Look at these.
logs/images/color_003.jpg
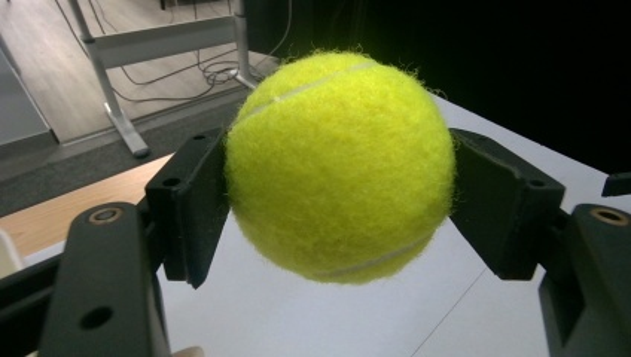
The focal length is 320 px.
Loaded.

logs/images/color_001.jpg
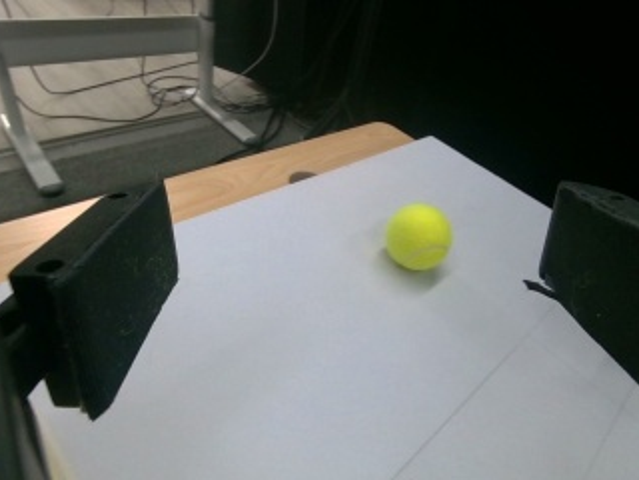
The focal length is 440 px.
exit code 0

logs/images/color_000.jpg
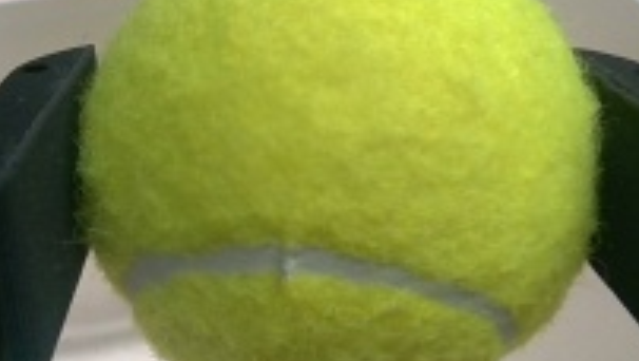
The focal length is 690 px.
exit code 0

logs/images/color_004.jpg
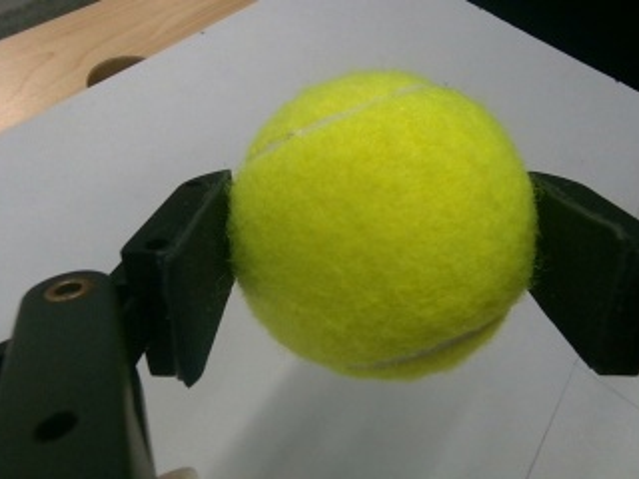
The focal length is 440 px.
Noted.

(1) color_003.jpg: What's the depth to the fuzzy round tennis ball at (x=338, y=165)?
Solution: 81 mm.
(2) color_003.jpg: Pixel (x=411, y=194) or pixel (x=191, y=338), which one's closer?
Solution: Pixel (x=411, y=194).
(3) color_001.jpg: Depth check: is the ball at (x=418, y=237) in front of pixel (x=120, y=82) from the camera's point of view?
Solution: Yes.
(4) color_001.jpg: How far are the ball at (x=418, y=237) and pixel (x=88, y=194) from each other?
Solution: 1377 mm.
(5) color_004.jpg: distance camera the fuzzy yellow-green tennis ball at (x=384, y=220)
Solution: 81 mm.
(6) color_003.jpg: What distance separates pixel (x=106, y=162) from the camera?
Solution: 1424 mm.
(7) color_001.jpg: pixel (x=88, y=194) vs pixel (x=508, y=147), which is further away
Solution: Pixel (x=88, y=194).
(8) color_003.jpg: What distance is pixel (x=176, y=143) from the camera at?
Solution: 1569 mm.
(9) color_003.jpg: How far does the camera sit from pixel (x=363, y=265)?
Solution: 91 mm.
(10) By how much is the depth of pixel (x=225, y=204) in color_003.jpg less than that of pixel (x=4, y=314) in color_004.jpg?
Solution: 85 mm.
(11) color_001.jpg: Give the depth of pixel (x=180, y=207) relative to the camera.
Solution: 490 mm.
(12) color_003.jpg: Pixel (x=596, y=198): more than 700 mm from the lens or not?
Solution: No.
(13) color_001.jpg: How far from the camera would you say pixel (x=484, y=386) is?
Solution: 355 mm.
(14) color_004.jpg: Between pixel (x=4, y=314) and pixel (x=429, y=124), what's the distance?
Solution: 191 mm.
